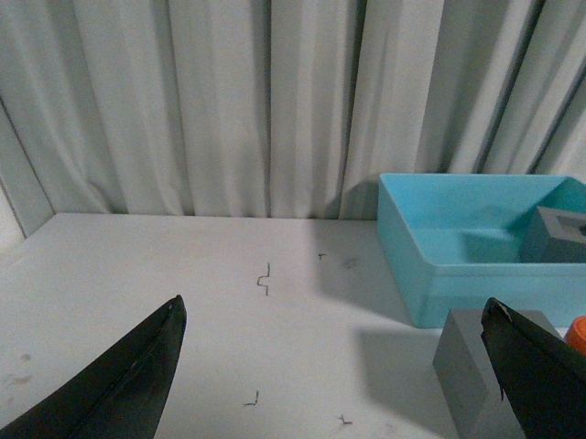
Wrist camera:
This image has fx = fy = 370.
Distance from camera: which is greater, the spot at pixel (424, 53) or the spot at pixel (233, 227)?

spot at pixel (233, 227)

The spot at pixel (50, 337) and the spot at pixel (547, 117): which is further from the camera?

spot at pixel (547, 117)

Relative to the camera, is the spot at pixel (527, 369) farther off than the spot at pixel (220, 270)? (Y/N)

N

